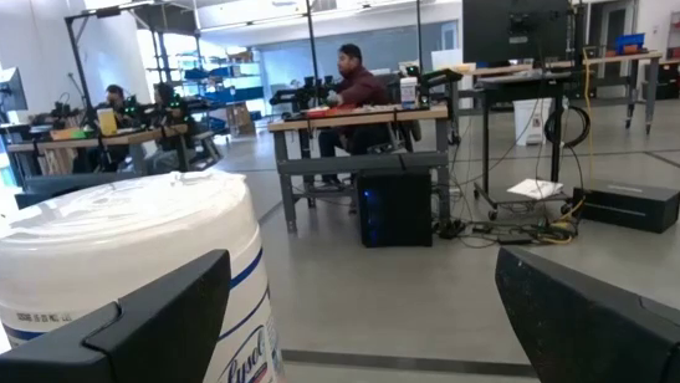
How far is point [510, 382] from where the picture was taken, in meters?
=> about 1.259 m
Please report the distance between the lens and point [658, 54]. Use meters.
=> about 4.529 m
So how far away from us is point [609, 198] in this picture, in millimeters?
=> about 2351 mm
